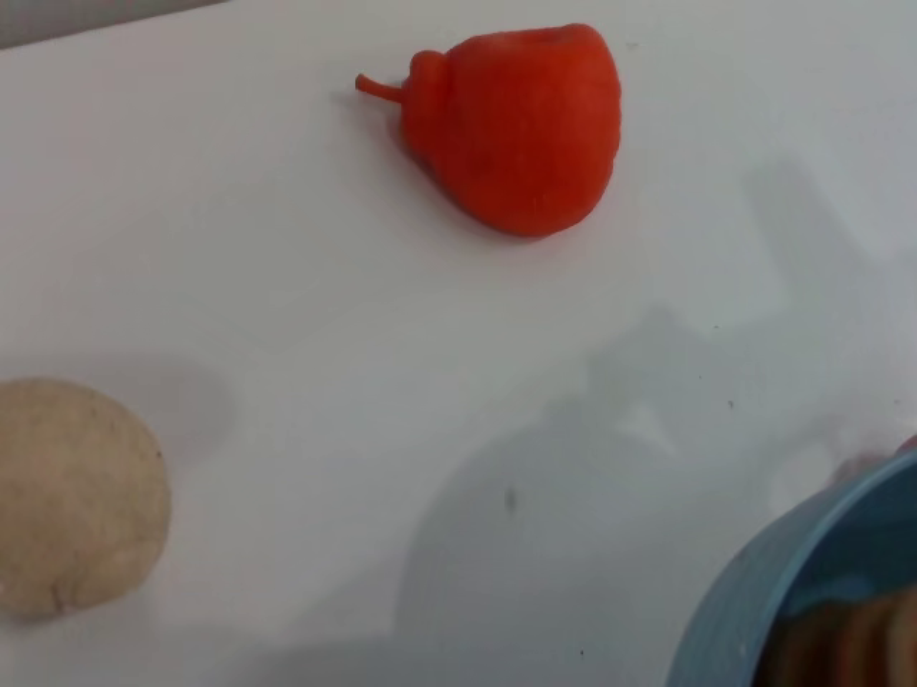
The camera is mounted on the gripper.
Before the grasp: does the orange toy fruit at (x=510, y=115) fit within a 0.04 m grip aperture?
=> No
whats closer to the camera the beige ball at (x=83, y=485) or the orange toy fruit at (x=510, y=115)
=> The beige ball, I think.
